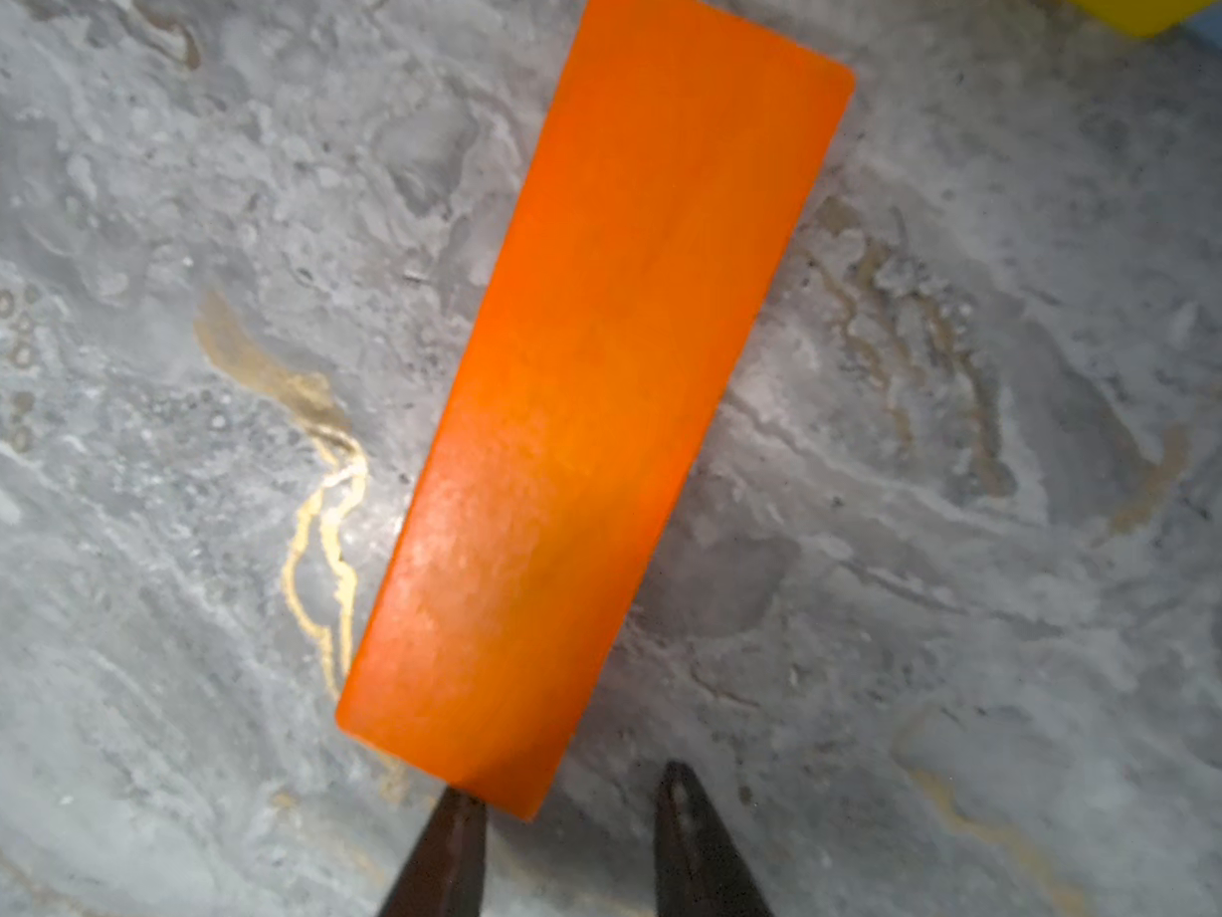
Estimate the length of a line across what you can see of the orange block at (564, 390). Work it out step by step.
Physical size ≈ 3.0 cm
Endpoints: (466, 349), (701, 448)
Apparent size = √((701 - 466)² + (448 - 349)²) = 255 px
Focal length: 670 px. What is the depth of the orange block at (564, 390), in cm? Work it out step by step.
Distance from the camera = focal length × physical size / apparent size = 670 × 3.0 / 255 = 7.9 cm
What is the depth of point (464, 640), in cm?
8.6
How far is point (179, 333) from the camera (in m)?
0.093
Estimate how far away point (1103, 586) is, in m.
0.086
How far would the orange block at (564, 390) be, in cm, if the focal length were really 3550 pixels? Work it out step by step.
Distance from the camera = focal length × physical size / apparent size = 3550 × 3.0 / 255 = 41.8 cm
